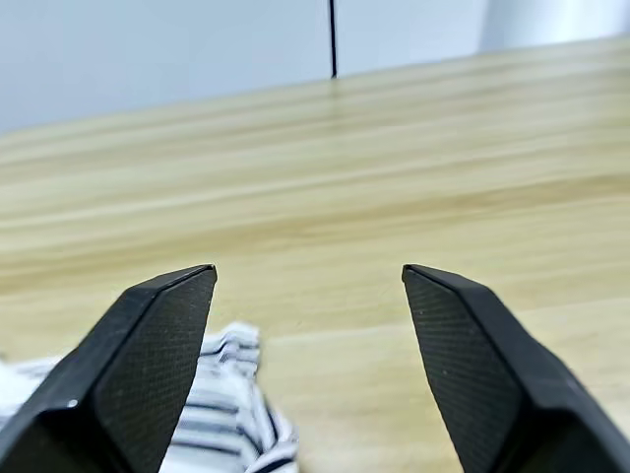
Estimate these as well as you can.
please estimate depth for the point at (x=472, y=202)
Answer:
0.279 m from the camera.
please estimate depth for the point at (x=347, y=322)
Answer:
0.193 m from the camera.
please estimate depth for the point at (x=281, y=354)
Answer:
0.181 m from the camera.
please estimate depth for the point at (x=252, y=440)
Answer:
0.147 m from the camera.
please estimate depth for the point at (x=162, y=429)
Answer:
0.069 m from the camera.
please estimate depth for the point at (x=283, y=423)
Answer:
0.150 m from the camera.
